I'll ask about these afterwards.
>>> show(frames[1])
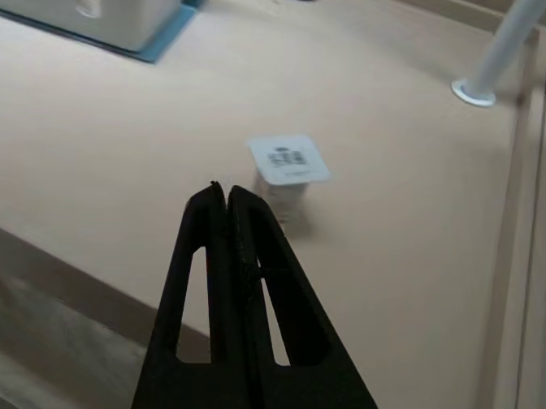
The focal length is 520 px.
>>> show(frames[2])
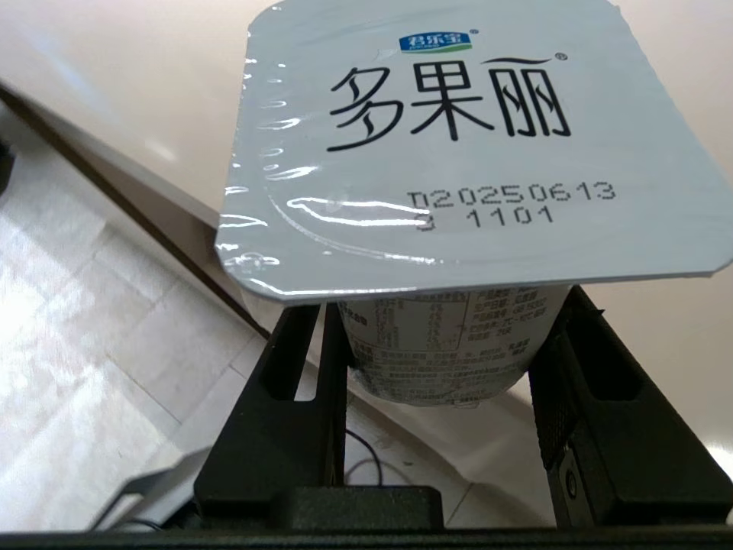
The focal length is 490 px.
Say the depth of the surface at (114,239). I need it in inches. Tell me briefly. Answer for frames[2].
About 62.8 inches.
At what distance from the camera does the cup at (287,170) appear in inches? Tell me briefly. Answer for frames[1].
That's 18.9 inches.
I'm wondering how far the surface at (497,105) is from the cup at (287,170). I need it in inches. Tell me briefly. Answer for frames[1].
Looks like 15.1 inches.
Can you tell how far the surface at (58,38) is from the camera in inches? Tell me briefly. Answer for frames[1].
That's 25.2 inches.
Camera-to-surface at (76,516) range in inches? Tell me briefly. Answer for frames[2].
Estimated at 48.7 inches.
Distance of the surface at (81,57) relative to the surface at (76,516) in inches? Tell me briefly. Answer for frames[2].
Estimated: 46.0 inches.
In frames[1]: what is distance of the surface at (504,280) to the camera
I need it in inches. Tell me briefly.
The camera is 19.8 inches from the surface at (504,280).
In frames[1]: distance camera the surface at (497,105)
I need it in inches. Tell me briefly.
29.0 inches or so.
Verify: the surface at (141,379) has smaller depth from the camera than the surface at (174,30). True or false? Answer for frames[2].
False
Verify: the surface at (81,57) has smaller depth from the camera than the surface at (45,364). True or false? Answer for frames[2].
True
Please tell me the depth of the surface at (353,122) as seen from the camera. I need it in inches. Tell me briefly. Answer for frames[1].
25.5 inches from the camera.
